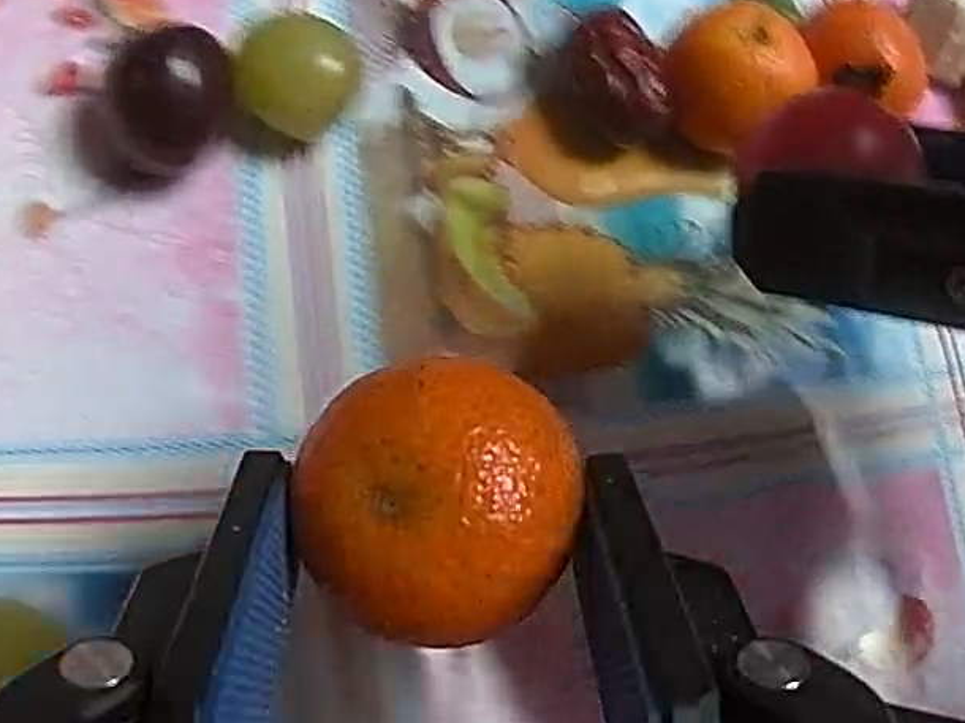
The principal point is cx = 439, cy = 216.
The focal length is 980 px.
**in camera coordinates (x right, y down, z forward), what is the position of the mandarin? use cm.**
(0.0, 3.0, 10.2)

